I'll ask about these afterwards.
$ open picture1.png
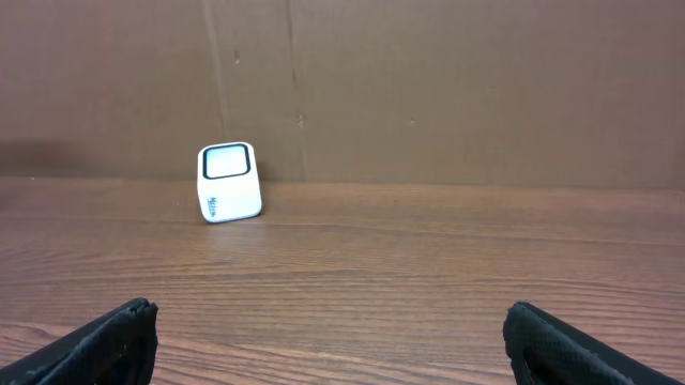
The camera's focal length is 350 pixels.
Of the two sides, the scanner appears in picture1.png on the left.
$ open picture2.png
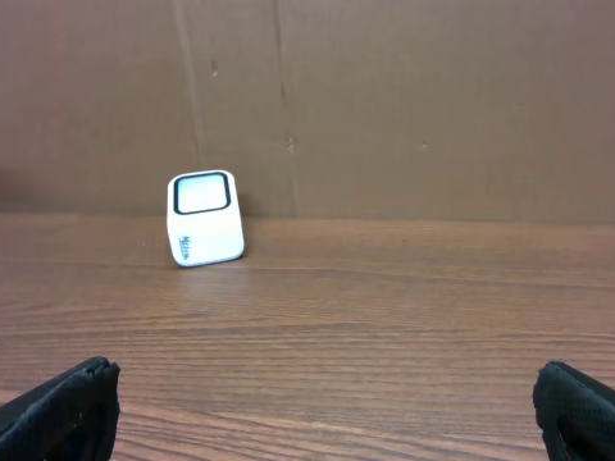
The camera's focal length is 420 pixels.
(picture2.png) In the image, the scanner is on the left.
